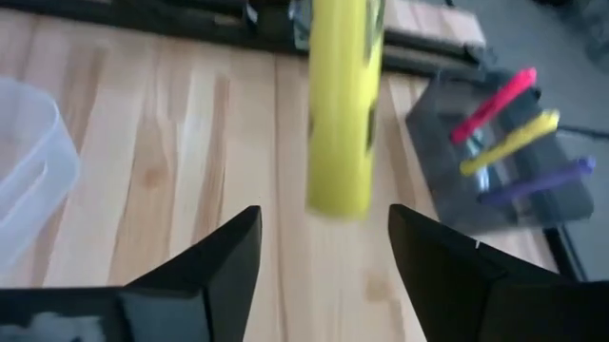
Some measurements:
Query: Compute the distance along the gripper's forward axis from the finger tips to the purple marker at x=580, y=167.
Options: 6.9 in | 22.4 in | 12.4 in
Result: 6.9 in
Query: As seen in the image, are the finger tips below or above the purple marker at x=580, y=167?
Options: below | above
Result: below
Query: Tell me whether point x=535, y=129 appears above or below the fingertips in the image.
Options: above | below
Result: above
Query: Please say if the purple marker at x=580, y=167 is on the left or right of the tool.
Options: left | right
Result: right
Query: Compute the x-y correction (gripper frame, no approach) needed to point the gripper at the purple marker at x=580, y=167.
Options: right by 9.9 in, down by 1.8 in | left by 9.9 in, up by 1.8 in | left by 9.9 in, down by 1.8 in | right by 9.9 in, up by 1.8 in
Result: right by 9.9 in, down by 1.8 in
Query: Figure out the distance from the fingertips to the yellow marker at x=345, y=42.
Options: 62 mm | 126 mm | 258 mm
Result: 62 mm
